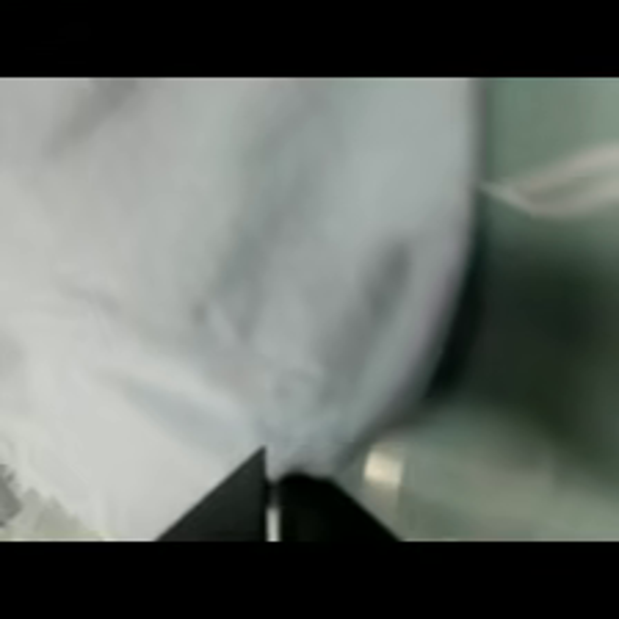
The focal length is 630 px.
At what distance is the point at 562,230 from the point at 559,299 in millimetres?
14

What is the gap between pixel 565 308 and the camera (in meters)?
0.106

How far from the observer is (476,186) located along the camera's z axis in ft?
0.339

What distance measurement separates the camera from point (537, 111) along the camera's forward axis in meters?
0.089

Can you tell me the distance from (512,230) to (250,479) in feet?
0.312

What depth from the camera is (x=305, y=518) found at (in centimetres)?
14.6

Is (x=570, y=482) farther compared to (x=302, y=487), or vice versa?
(x=302, y=487)

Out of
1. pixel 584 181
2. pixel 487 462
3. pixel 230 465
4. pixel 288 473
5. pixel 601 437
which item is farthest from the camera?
pixel 230 465

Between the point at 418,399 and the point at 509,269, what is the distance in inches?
1.65

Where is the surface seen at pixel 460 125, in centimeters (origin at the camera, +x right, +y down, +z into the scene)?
(3.0, -3.4, 9.9)

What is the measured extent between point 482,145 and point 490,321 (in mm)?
33

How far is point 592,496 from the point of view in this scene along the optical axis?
0.126 m

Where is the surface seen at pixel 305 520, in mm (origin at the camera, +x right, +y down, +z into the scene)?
(8, 40, 145)

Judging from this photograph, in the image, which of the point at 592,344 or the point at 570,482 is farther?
the point at 570,482

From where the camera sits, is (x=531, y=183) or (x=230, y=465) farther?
(x=230, y=465)

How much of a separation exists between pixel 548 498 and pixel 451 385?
32 millimetres

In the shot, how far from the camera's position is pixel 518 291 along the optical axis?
10.9cm

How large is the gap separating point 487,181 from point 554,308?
0.025 m

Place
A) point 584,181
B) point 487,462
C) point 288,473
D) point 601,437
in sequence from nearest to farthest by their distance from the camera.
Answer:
point 584,181, point 601,437, point 487,462, point 288,473

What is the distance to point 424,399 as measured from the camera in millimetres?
140

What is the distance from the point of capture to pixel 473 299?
11.6 cm

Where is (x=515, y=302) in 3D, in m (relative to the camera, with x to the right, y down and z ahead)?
(0.043, -0.008, 0.111)

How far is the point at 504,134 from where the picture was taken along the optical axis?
0.095 meters
